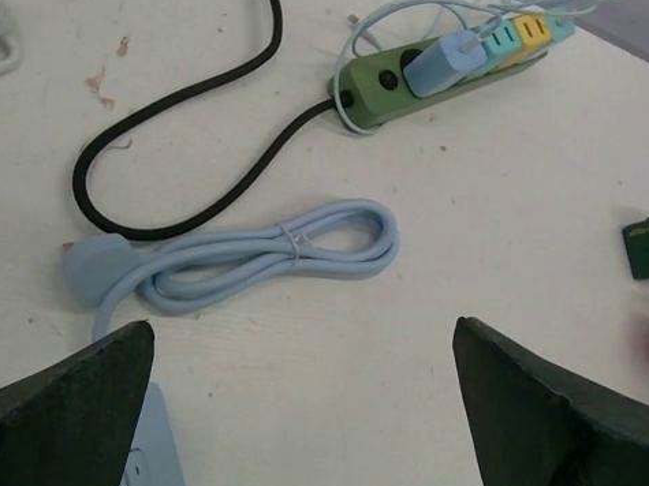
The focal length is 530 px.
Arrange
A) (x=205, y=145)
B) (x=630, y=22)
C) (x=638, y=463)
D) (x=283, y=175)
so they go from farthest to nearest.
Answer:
(x=630, y=22) > (x=283, y=175) > (x=205, y=145) > (x=638, y=463)

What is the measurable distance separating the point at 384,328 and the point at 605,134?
14.75 inches

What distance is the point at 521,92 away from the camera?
0.512 meters

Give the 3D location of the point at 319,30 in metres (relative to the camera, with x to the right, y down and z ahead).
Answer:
(-0.004, -0.164, 0.408)

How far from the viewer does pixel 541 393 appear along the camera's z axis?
0.090 metres

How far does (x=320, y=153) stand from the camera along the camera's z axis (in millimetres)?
381

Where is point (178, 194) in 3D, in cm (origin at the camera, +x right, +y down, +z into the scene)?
(-8.8, -2.9, 32.3)

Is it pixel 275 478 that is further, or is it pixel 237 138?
pixel 237 138

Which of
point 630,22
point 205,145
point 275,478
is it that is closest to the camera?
point 275,478

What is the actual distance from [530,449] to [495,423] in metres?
0.019

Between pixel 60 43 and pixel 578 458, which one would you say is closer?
pixel 578 458

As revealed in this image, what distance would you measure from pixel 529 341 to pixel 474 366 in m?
0.340

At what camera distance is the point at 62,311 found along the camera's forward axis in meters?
0.278

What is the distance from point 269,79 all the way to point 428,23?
181mm

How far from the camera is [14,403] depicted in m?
0.089

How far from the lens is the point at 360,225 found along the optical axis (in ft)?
1.245

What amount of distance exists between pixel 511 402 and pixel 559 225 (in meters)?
0.432

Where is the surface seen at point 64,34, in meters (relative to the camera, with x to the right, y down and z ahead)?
(-0.154, -0.123, 0.314)

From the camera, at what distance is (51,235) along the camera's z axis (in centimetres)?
28.5

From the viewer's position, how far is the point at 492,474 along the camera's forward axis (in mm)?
116

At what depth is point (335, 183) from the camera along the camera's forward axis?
381 mm

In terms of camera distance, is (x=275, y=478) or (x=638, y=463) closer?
(x=638, y=463)

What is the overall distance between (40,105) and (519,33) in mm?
339
